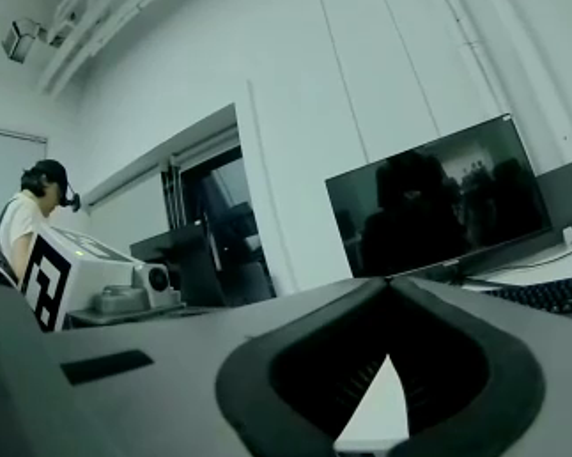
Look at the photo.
For this image, determine the depth of the spot at pixel column 167, row 146. Reply in plain English.
=> The camera is 67.9 inches from the spot at pixel column 167, row 146.
Tell me how far into the scene the spot at pixel column 179, row 87 sits, measured from the camera. Reply in plain English.
=> Maybe 61.6 inches.
Estimate depth: the spot at pixel column 406, row 98. Reply in plain English.
=> About 35.0 inches from the camera.
I'd like to know the distance between the spot at pixel column 167, row 146 and the spot at pixel column 326, row 43. Reply in plain English.
=> Best guess: 47.1 inches.
Is the spot at pixel column 459, row 13 or the spot at pixel column 326, row 43 the nearer one? Reply in plain English.
=> Should be the spot at pixel column 459, row 13.
I want the one farther from the camera, the spot at pixel column 431, row 80 or the spot at pixel column 326, row 84. Reply in plain English.
=> That would be the spot at pixel column 326, row 84.
dist the spot at pixel column 459, row 13 to the spot at pixel column 406, row 98? Reply in plain English.
=> They're about 16.6 inches apart.
